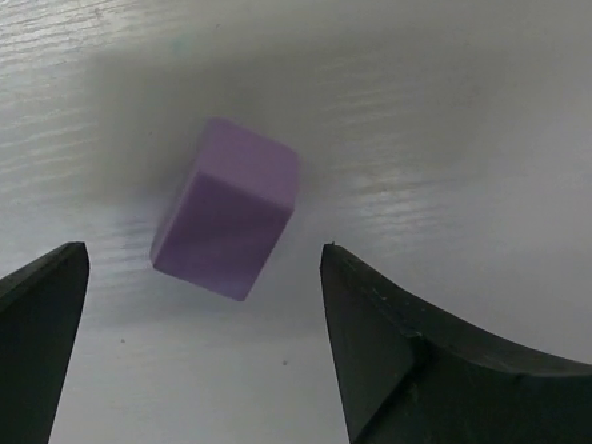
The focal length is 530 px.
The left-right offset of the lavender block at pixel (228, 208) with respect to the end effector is 0.7 centimetres right.
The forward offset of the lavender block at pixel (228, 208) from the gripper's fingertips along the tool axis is 0.8 centimetres.
